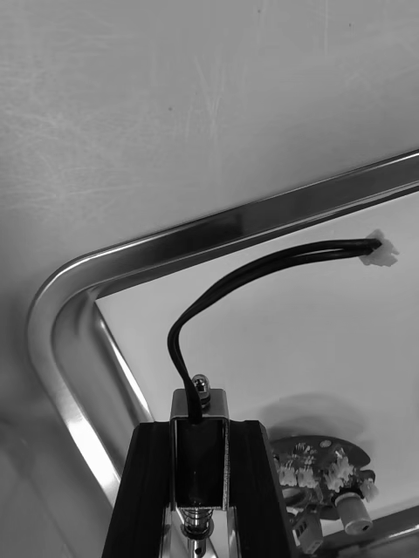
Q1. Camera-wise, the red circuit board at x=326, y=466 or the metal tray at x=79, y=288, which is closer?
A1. the metal tray

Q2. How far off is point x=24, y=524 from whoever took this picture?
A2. around 6.9 inches

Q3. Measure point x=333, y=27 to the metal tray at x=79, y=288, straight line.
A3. around 5.6 inches

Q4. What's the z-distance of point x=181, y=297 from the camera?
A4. around 6.4 inches

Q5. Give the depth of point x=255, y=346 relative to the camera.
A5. around 6.8 inches

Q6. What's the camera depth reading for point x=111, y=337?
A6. around 6.4 inches

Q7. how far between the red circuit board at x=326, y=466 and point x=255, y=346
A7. around 3.2 inches

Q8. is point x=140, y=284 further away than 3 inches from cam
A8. yep

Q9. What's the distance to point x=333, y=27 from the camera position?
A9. around 5.3 inches

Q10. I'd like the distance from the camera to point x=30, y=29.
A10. around 4.9 inches

